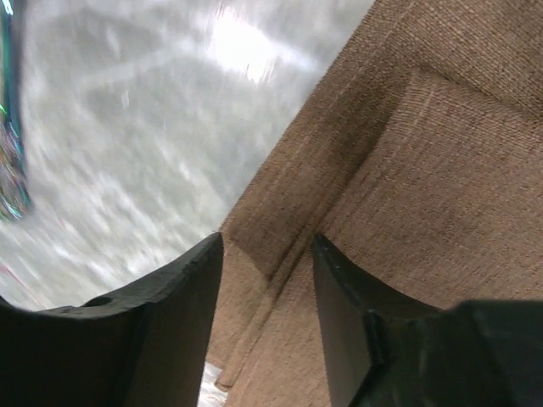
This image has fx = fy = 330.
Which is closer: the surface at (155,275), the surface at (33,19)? surface at (155,275)
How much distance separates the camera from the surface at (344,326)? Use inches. 3.0
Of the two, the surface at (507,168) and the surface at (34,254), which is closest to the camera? surface at (507,168)
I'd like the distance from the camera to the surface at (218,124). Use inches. 5.5
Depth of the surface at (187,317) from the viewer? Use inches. 3.7
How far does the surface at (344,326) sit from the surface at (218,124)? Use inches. 3.8
